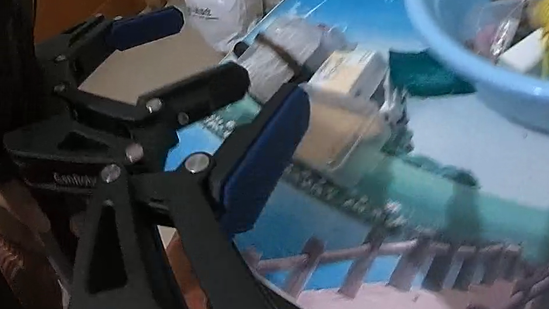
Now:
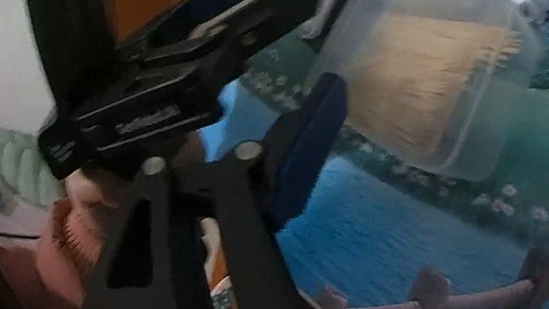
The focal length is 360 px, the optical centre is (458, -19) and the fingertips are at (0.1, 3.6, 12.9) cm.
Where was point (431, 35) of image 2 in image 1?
[338, 115]
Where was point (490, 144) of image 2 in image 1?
[357, 172]
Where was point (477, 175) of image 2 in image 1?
[348, 187]
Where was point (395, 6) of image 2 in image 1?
[319, 98]
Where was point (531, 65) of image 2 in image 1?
[384, 142]
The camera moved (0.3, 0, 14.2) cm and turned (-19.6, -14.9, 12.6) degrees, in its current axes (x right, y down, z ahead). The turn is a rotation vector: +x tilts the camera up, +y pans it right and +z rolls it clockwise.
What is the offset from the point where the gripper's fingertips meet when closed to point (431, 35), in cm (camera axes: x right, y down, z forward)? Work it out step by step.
Match in image 1: (338, 115)
Lens distortion: too large to triangulate
Depth: about 12.9 cm
Right of the camera = (x - centre x) * depth / focal length = (431 - 458) * 12.9 / 360 = -1.0 cm
Down from the camera = (y - centre y) * depth / focal length = (35 - (-19)) * 12.9 / 360 = 1.9 cm
Offset = (right, down, depth) - fingertips = (-1.0, 1.9, 12.9) - (0.1, 3.6, 12.9) = (-1.1, -1.7, 0.0) cm
Would closing now pinch that exact spot? maybe
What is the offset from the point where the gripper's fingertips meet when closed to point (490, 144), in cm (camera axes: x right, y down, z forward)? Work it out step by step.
Match in image 1: (357, 172)
Lens distortion: too large to triangulate
Depth: about 11.5 cm
Right of the camera: about 1.1 cm
Down from the camera: about 5.6 cm
Offset = (right, down, depth) - fingertips = (1.1, 5.6, 11.5) - (0.1, 3.6, 12.9) = (1.0, 2.0, -1.4) cm
Would closing now pinch that exact spot? maybe
